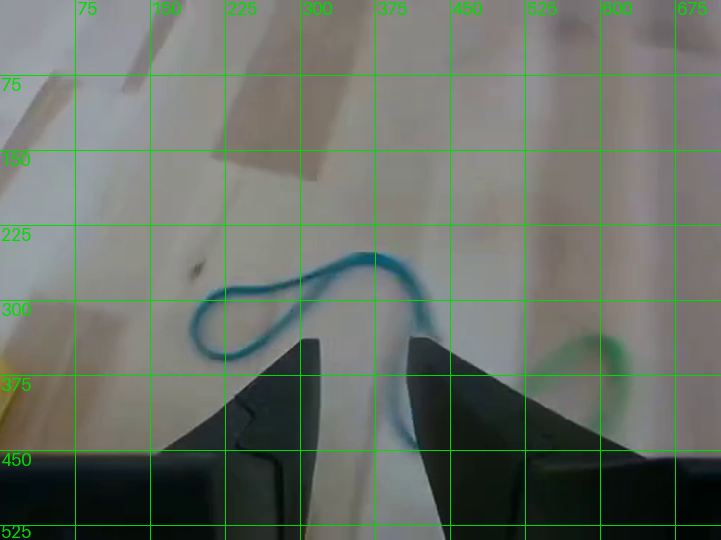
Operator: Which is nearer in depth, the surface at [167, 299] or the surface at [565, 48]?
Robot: surface at [167, 299]
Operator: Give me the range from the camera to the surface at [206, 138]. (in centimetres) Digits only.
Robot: 20.5
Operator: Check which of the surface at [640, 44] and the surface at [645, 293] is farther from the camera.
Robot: surface at [640, 44]
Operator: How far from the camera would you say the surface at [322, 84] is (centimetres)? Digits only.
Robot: 22.2
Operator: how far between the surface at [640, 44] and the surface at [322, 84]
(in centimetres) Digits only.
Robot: 15.7
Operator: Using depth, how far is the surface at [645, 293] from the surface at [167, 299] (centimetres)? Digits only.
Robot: 17.8
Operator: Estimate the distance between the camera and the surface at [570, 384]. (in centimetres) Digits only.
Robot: 17.4
